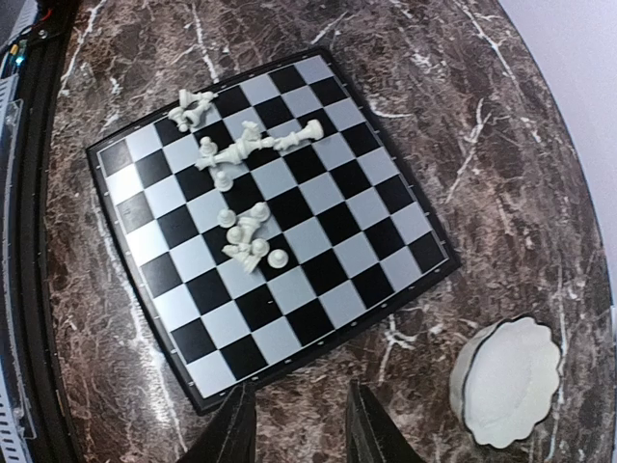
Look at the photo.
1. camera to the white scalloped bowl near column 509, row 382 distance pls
About 285 millimeters
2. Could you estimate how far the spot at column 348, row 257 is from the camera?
About 287 millimeters
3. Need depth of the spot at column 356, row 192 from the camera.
About 300 millimeters
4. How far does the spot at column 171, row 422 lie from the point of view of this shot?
About 256 millimeters
